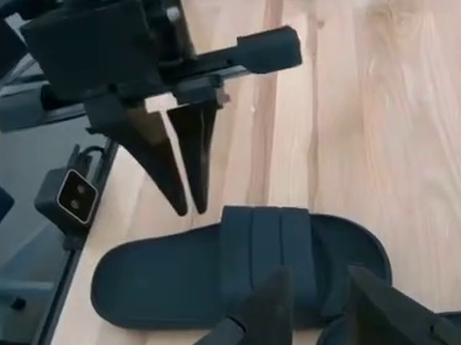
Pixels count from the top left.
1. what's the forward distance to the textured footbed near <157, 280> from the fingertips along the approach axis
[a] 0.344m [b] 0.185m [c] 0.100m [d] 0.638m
[b] 0.185m
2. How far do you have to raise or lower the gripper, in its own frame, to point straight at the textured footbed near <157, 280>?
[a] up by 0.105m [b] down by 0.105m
[b] down by 0.105m
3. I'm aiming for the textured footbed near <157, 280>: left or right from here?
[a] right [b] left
[b] left
